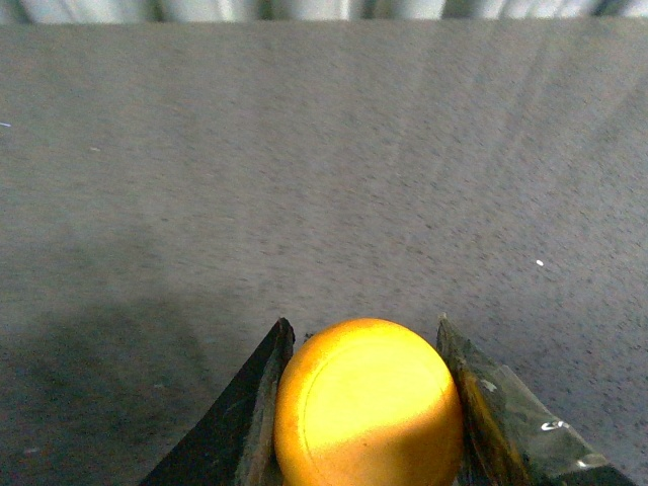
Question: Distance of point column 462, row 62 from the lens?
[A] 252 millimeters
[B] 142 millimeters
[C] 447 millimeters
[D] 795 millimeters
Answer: C

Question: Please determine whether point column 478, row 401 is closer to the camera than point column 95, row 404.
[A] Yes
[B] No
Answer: A

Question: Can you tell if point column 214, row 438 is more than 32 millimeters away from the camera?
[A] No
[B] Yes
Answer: B

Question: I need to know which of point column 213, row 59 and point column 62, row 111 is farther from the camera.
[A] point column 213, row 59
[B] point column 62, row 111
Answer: A

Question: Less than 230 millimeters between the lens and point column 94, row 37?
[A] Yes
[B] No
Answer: B

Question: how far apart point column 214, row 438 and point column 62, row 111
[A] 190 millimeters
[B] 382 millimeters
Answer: B

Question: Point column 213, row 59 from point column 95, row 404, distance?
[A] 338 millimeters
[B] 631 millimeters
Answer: A

